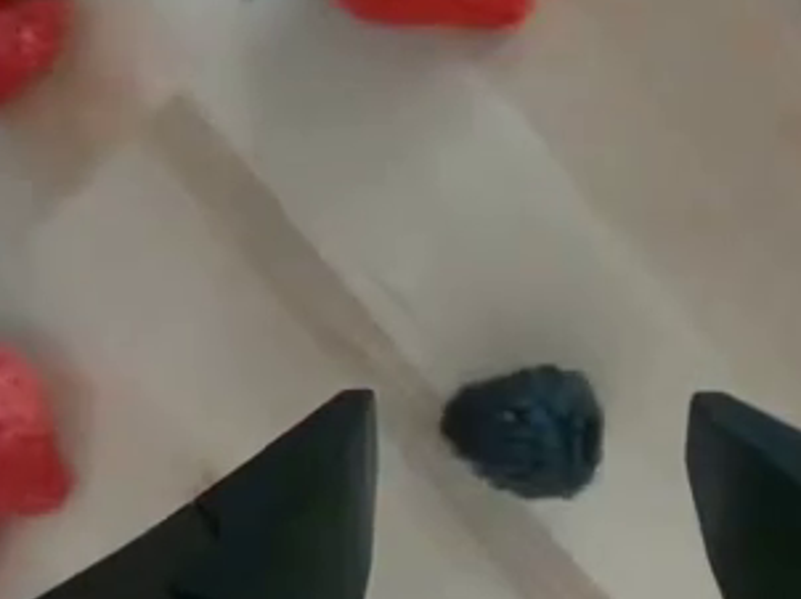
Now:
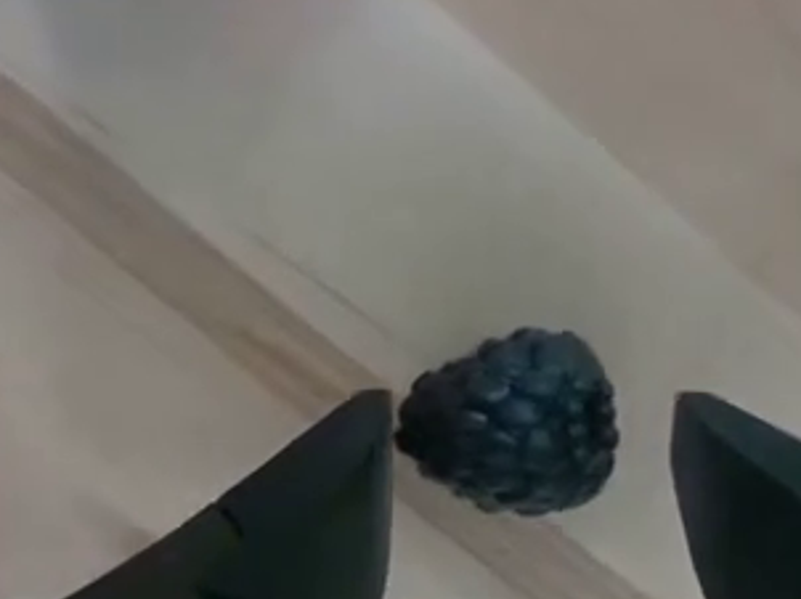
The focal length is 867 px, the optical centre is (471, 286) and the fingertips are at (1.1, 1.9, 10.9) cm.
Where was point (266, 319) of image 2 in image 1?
[357, 327]
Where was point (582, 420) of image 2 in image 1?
[581, 433]
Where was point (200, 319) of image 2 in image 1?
[307, 319]
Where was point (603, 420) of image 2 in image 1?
[595, 438]
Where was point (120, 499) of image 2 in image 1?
[207, 444]
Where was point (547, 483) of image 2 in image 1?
[549, 470]
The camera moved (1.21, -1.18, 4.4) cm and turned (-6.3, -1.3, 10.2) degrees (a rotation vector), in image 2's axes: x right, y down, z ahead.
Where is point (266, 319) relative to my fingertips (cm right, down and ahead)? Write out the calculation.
In image 1: (357, 327)
Lens distortion: small
Corrected for the turn = (357, 327) rotated by (6.3, 1.3, -10.2) degrees = (377, 250)
Shift in x = 377 − 266 = 111 px
Pixels from centre = 377 − 471 = -94 px
Depth = (focal length × move right − pixels from centre × move ahead) ÷ shift = (867 × 1.21 − (-94) × 4.4) ÷ 111 = (1049.07 − (-413.6)) ÷ 111 = 1462.67 ÷ 111 = 13.2 cm
Right of the camera = (x − centre x) × depth ÷ focal length = (266 − 471) × 13.2 ÷ 867 = -3.1 cm
Down from the camera = (y − centre y) × depth ÷ focal length = (319 − 286) × 13.2 ÷ 867 = 0.5 cm
From the fingertips = (right, down, depth) − fingertips = (-3.1, 0.5, 13.2) − (1.1, 1.9, 10.9) = (-4.2, -1.4, 2.3) cm
Is that point where the fingertips would close? no
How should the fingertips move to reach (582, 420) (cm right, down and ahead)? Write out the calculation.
In image 1: (581, 433)
Lens distortion: small
Corrected for the turn = (581, 433) rotated by (6.3, 1.3, -10.2) degrees = (615, 314)
Shift in y = 314 − 420 = -106 px
Pixels from centre = 314 − 286 = 28 px
Depth = (focal length × move down − pixels from centre × move ahead) ÷ shift = (867 × (-1.18) − 28 × 4.4) ÷ (-106) = (-1023.06 − 123.2) ÷ (-106) = -1146.26 ÷ (-106) = 10.8 cm
Right of the camera = (x − centre x) × depth ÷ focal length = (582 − 471) × 10.8 ÷ 867 = 1.4 cm
Down from the camera = (y − centre y) × depth ÷ focal length = (420 − 286) × 10.8 ÷ 867 = 1.7 cm
From the fingertips = (right, down, depth) − fingertips = (1.4, 1.7, 10.8) − (1.1, 1.9, 10.9) = (0.3, -0.2, -0.1) cm
Is that point where the fingertips would close? yes
